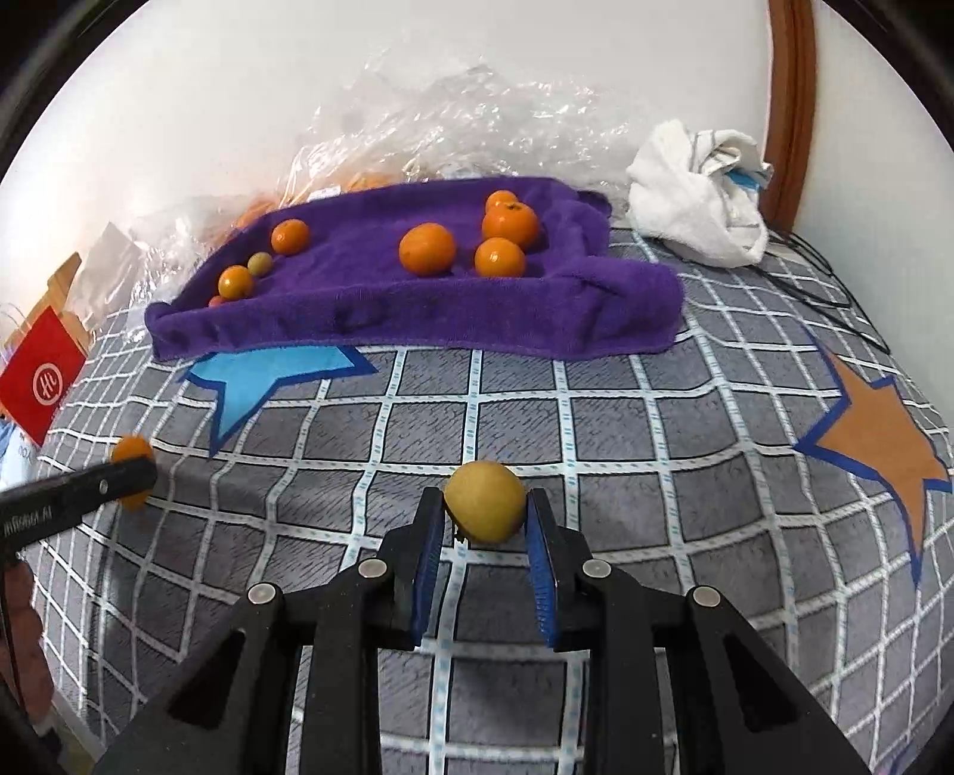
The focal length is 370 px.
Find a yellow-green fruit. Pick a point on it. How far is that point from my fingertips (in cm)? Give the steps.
Where the fingertips would meet: at (487, 507), depth ≈ 12.9 cm
Yellow-green fruit: at (485, 499), depth ≈ 10.7 cm
Forward = object depth − fingertip depth = 10.7 − 12.9 = -2.2 cm
Right of the fingertips ≈ -0.1 cm
Down from the fingertips ≈ -0.9 cm
Distance = √(forward² + right² + down²) = √((-2.2)² + (-0.1)² + (-0.9)²) = 2.4 cm
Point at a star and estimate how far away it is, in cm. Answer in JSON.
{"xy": [243, 380], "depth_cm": 20.2}
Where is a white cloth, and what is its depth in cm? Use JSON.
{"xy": [684, 195], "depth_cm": 21.9}
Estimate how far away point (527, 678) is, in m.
0.09
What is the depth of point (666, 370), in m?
0.18
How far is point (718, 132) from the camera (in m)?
0.21
